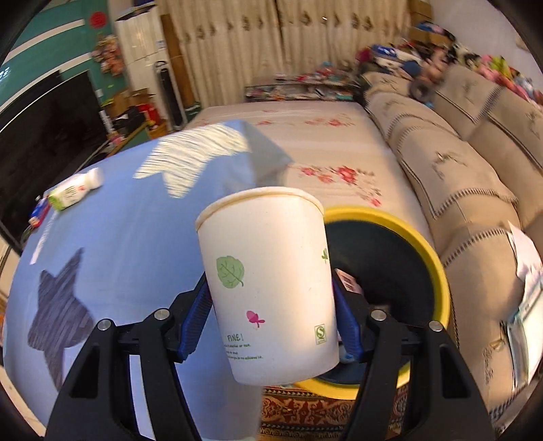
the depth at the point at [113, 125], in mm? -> 1499
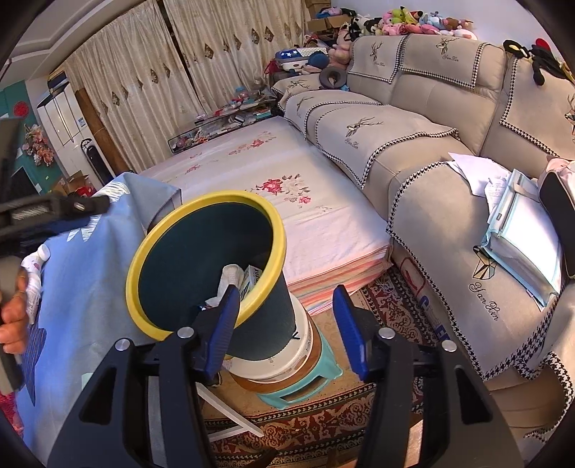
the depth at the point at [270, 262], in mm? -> 222
